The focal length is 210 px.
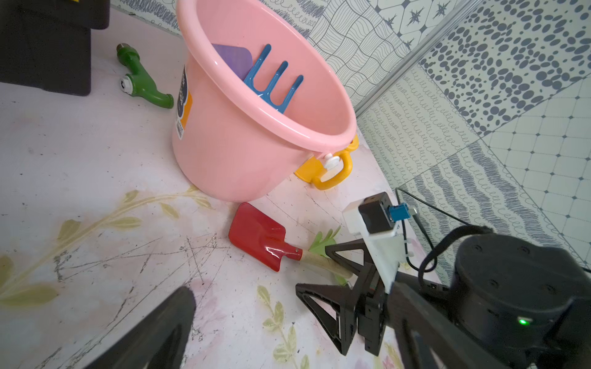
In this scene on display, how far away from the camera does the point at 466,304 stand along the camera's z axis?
0.154 m

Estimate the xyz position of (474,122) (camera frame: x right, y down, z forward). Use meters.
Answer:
(0.527, -0.155, 0.597)

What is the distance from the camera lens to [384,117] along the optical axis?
2.651ft

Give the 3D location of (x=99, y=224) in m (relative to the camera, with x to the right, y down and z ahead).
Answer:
(-0.195, 0.043, 0.210)

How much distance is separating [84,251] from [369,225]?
0.276 meters

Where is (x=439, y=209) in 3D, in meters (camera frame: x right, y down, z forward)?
(0.466, 0.087, 0.651)

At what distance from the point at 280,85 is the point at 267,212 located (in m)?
0.196

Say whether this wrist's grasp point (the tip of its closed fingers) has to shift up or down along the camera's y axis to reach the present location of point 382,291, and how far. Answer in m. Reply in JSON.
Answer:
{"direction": "down", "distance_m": 0.058}

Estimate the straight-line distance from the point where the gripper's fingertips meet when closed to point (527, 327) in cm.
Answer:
15.5

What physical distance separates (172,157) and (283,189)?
0.616ft

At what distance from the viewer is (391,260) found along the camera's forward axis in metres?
0.228

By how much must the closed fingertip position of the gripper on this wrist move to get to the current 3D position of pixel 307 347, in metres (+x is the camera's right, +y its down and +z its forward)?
(0.021, 0.156, 0.177)

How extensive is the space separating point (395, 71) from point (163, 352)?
912 millimetres

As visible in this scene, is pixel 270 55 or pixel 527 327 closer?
pixel 527 327

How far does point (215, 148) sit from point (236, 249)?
0.136 m

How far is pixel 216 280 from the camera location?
0.813 feet

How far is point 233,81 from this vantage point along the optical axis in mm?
150

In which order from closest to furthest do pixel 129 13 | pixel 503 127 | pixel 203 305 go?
pixel 203 305
pixel 129 13
pixel 503 127

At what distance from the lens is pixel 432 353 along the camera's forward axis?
0.078 m

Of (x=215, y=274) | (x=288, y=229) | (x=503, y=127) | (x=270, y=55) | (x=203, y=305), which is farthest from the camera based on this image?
(x=503, y=127)

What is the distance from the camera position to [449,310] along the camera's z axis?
182 millimetres

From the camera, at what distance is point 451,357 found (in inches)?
2.44

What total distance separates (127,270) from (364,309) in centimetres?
24.0

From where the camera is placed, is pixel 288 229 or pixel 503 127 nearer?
pixel 288 229

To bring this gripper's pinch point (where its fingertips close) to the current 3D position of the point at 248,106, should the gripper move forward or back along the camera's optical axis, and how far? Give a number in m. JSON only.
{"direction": "forward", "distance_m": 0.059}

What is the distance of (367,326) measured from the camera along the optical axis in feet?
0.687

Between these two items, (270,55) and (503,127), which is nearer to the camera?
(270,55)
